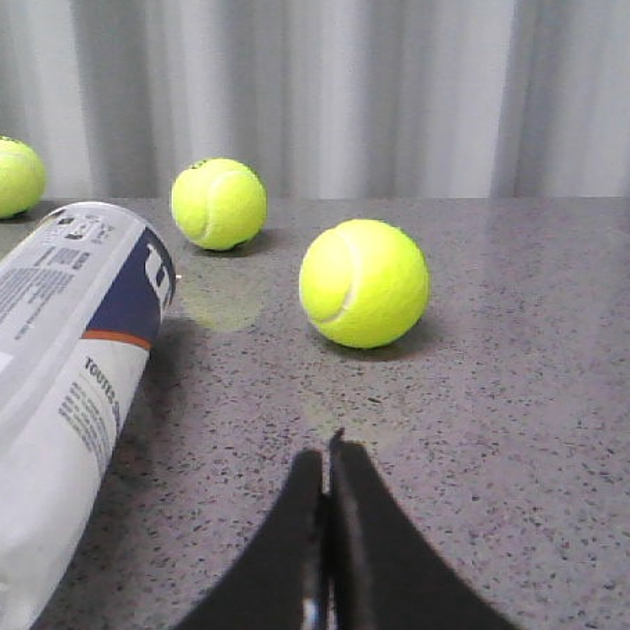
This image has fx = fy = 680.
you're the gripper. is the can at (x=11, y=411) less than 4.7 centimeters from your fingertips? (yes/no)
no
